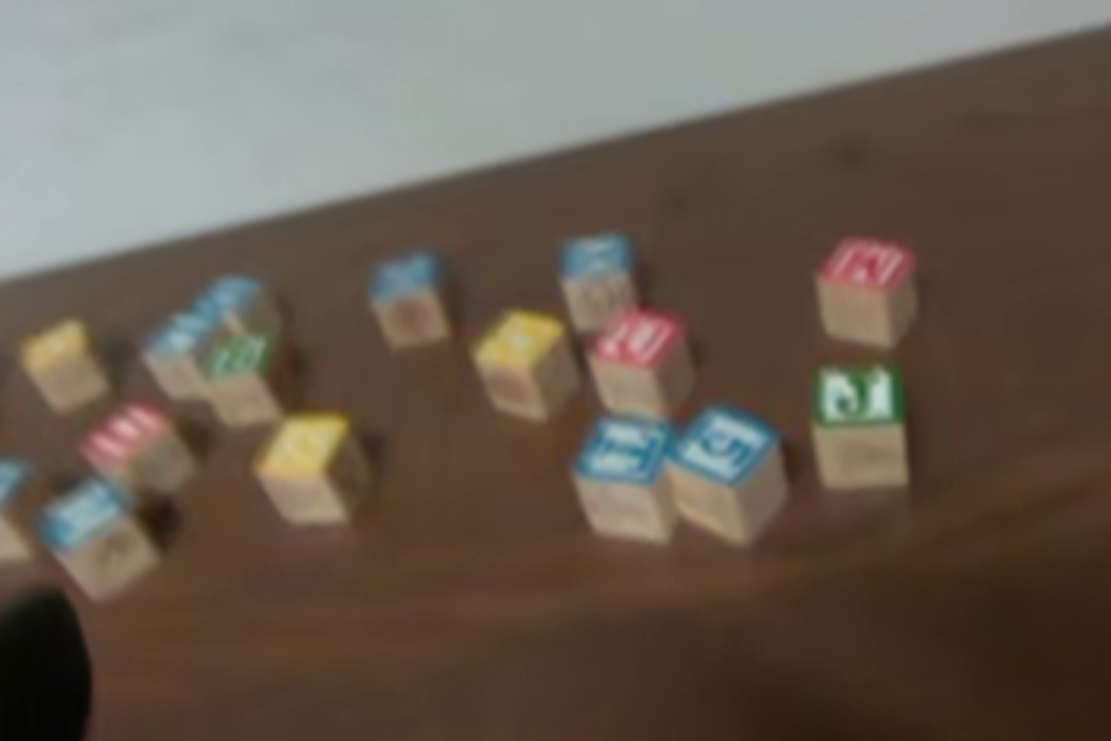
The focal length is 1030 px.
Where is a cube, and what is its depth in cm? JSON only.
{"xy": [868, 267], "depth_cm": 41.4}
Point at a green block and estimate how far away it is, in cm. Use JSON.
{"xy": [862, 397], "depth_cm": 35.7}
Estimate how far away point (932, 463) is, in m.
0.36
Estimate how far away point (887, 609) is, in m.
0.32
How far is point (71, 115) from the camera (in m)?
0.61
